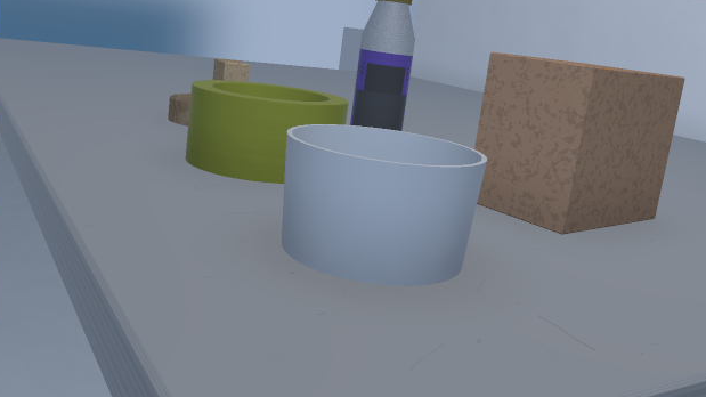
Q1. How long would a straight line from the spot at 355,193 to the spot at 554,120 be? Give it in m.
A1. 0.16

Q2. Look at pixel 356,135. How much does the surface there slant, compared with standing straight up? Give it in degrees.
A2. 3

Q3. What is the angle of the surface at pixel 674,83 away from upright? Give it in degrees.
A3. 1

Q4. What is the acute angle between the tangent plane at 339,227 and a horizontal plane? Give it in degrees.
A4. 86

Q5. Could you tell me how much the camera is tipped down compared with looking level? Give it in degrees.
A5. 14

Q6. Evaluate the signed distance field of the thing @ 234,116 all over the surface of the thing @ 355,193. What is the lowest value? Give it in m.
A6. 0.07

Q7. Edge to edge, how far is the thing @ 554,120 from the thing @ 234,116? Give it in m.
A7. 0.08

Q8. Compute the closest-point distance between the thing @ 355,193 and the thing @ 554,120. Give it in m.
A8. 0.08

